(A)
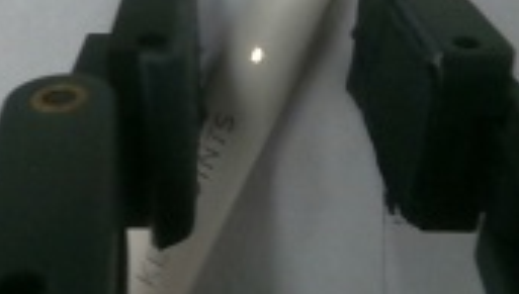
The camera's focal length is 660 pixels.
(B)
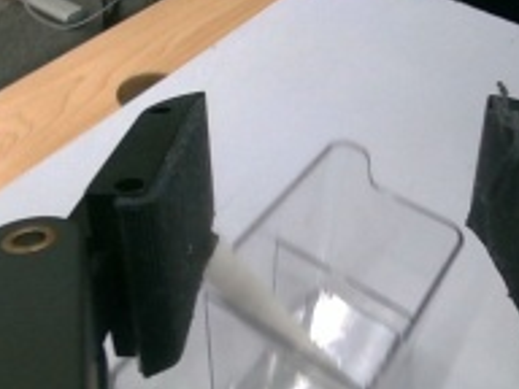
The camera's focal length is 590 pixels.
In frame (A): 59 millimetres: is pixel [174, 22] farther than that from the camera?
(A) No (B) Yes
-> (B) Yes
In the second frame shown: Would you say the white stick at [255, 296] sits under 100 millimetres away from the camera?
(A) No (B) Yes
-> (A) No
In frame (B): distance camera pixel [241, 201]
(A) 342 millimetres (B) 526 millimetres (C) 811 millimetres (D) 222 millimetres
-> (A) 342 millimetres
